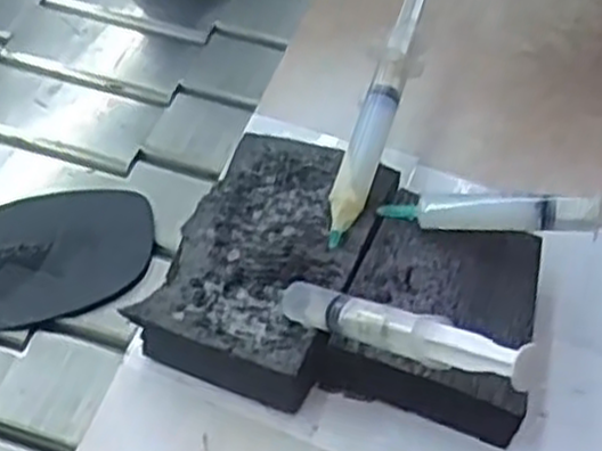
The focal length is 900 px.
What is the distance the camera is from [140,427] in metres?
0.384

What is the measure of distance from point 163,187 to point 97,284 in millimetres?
75

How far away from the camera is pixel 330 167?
0.443 meters

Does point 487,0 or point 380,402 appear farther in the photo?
point 487,0

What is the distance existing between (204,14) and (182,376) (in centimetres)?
33.3

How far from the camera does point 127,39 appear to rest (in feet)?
2.059

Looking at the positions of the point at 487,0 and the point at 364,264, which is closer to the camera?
the point at 364,264

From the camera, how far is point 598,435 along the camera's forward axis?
0.395m

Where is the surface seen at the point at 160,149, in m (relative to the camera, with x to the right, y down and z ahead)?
(-0.087, -0.047, 0.560)

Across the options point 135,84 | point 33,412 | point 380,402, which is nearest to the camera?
point 380,402

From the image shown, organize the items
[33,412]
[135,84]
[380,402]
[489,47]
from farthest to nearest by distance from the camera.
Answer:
1. [135,84]
2. [489,47]
3. [33,412]
4. [380,402]

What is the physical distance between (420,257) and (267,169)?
3.46 inches

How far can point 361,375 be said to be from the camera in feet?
1.279

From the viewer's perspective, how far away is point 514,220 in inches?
16.10

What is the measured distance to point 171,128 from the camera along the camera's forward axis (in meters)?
0.571

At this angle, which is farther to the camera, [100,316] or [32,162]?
[32,162]

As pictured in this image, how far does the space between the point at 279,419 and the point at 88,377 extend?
125 millimetres

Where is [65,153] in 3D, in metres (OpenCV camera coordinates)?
(-0.145, -0.045, 0.557)

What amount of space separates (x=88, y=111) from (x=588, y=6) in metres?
0.325

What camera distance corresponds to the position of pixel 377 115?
0.428 metres

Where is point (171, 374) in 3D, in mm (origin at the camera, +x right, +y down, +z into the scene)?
(-58, 66, 403)

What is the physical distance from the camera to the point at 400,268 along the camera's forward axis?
0.406 m

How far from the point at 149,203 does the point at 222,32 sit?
166 mm
